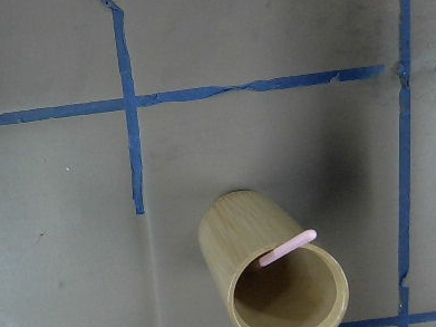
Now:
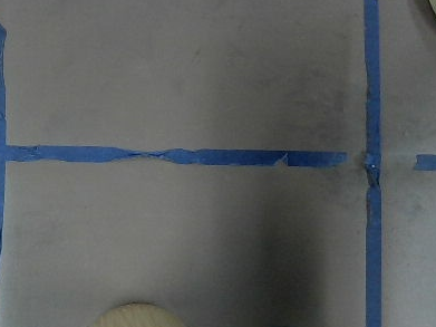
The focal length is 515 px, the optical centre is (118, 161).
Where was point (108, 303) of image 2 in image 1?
[219, 192]
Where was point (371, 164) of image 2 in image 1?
[403, 71]
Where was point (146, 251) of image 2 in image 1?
[242, 155]
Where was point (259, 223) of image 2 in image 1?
[320, 125]
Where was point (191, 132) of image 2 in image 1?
[267, 67]
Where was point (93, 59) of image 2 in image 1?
[189, 23]
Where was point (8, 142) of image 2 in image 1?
[136, 93]
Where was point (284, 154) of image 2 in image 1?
[337, 73]
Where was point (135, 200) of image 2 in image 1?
[231, 121]
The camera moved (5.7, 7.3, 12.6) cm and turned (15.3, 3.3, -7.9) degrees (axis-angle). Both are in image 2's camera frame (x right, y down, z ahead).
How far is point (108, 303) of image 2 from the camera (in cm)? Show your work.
Match in image 1: (219, 192)
Lens distortion: small
Corrected for the turn = (219, 192) rotated by (-15.3, -3.3, 7.9) degrees = (178, 347)
Parallax in x = 178 - 108 = 70 px
Pixels from centre = 178 - 118 = 60 px
Depth = (focal length * move right - pixels from centre * move ahead) / parallax = (515 * 5.7 - 60 * 12.6) / 70 = (2935.5 - 756) / 70 = 2179.5 / 70 = 31.1 cm
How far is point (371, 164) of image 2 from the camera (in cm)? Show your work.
Match in image 1: (403, 71)
Lens distortion: small
Corrected for the turn = (403, 71) rotated by (-15.3, -3.3, 7.9) degrees = (365, 247)
Parallax in y = 247 - 164 = 83 px
Pixels from centre = 247 - 161 = 86 px
Depth = (focal length * move down - pixels from centre * move ahead) / parallax = (515 * 7.3 - 86 * 12.6) / 83 = (3759.5 - 1083.6) / 83 = 2675.9 / 83 = 32.2 cm
